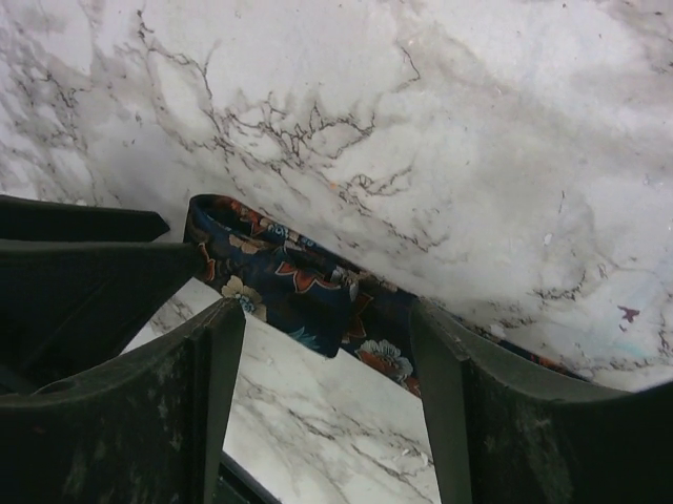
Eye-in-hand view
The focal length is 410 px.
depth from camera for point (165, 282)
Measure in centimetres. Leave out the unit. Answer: 17.8
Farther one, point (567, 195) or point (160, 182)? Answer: point (160, 182)
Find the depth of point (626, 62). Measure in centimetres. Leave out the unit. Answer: 13.1
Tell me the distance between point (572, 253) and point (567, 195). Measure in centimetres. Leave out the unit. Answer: 2.1
